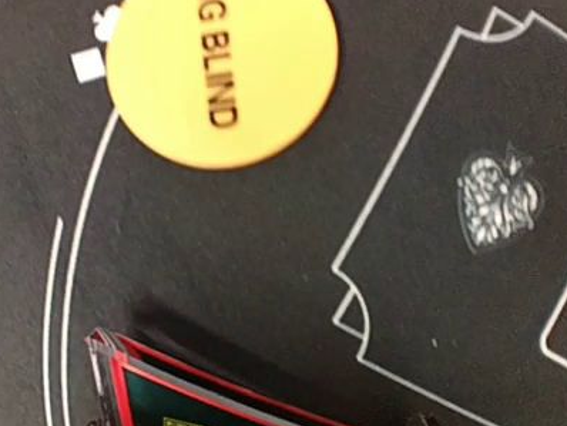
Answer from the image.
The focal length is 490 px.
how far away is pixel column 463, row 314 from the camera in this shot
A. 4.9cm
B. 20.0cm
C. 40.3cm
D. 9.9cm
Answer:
D. 9.9cm
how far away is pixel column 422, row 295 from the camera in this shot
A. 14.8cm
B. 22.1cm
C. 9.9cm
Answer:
C. 9.9cm
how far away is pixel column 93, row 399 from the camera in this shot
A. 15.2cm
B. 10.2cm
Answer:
B. 10.2cm
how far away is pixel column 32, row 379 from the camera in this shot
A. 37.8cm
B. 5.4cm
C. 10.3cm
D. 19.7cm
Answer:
C. 10.3cm
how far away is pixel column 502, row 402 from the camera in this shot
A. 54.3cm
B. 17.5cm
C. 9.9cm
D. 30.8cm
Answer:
C. 9.9cm
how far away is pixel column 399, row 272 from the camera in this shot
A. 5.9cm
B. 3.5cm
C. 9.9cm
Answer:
C. 9.9cm
